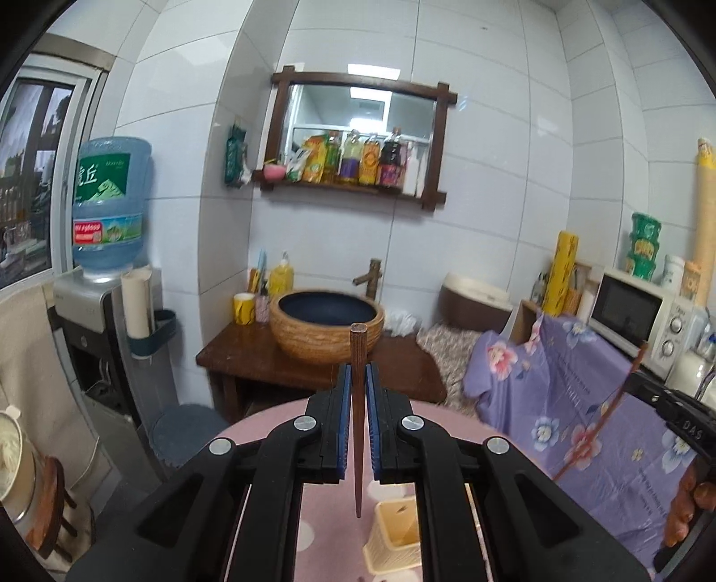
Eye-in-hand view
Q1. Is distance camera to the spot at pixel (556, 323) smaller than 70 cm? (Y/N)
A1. N

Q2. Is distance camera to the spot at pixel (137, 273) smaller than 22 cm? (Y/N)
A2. N

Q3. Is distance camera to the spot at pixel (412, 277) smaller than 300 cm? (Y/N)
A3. Y

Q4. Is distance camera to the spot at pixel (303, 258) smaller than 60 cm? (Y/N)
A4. N

